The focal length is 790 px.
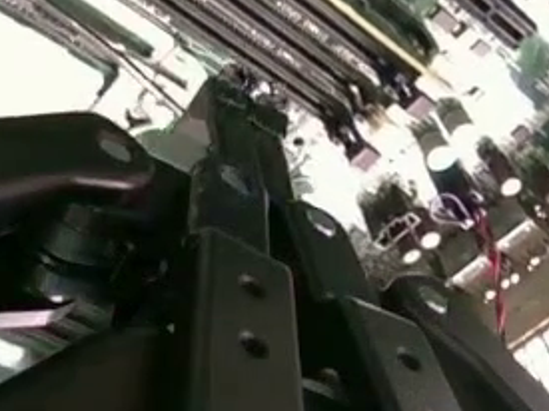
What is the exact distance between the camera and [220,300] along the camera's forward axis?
0.088 m

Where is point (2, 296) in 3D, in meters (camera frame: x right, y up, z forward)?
(-0.036, -0.012, 0.102)

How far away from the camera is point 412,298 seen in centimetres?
12.0

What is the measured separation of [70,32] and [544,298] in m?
0.160

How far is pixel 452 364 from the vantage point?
0.111m

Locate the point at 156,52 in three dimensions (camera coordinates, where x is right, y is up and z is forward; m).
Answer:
(-0.031, 0.041, 0.206)

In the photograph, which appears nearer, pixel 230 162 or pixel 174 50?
pixel 230 162

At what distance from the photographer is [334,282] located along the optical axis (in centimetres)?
11.2

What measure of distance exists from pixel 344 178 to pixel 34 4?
0.107m

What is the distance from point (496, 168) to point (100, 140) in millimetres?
165

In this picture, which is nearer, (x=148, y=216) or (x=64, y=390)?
(x=64, y=390)

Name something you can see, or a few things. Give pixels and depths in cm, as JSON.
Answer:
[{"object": "cpu", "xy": [2, 64], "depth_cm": 19.5}]

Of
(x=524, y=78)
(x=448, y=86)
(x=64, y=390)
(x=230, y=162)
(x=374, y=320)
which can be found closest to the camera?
(x=64, y=390)

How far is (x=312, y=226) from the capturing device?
0.407ft

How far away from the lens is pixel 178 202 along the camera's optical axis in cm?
11.7

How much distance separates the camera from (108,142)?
4.33 inches

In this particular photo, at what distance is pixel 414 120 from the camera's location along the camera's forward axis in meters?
0.214

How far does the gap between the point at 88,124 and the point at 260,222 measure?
0.093ft
